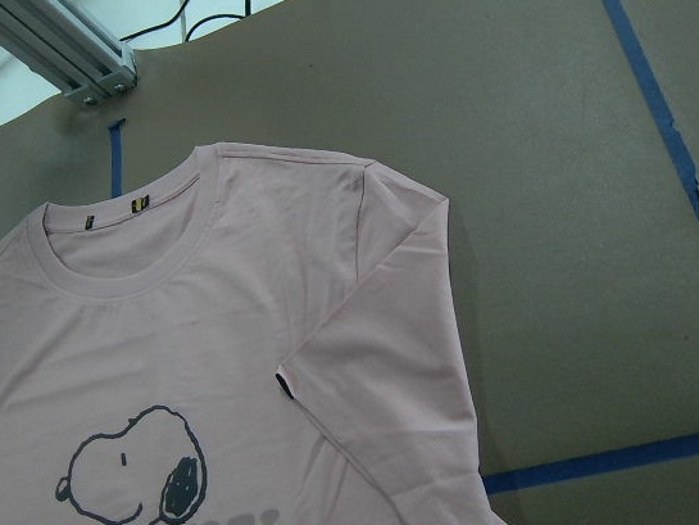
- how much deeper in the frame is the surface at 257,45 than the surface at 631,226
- ~152 millimeters.
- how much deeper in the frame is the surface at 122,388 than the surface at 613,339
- ~102 millimeters.
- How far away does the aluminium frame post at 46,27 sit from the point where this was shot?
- ~450 millimeters.
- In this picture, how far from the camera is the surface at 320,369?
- ~376 millimeters.
